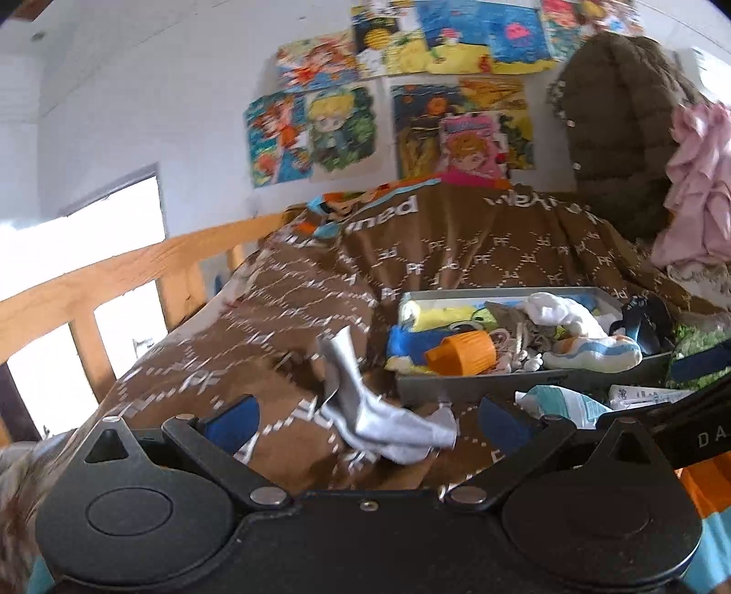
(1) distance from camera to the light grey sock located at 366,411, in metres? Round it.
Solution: 0.28 metres
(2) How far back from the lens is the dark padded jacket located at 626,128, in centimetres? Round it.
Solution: 64 centimetres
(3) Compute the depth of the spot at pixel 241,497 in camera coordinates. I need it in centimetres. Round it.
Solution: 6 centimetres
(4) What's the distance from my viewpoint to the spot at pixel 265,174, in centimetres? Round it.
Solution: 123 centimetres
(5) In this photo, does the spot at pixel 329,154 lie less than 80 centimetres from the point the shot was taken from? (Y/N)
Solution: N
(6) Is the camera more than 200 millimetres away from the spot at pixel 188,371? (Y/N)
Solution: Y
